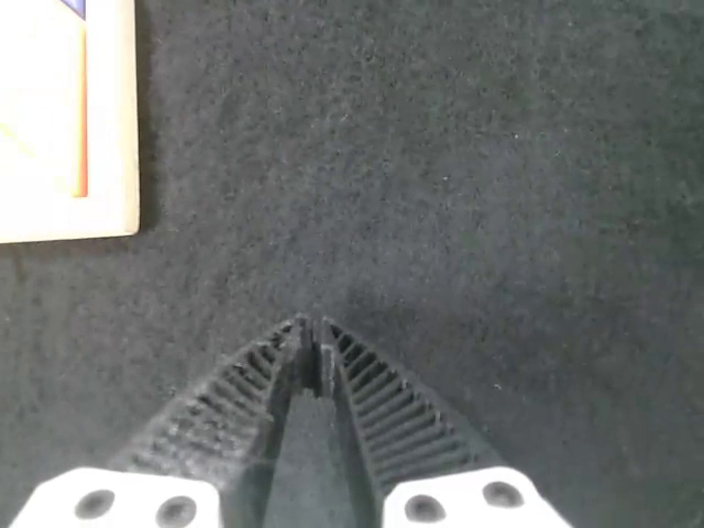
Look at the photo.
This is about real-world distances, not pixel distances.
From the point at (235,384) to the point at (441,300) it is 58 millimetres.
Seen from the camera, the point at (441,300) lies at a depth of 132 millimetres.
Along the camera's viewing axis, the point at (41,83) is 141 millimetres out.
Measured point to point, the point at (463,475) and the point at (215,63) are 126 millimetres apart.
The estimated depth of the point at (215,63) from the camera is 143 millimetres.
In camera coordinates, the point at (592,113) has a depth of 134 millimetres.
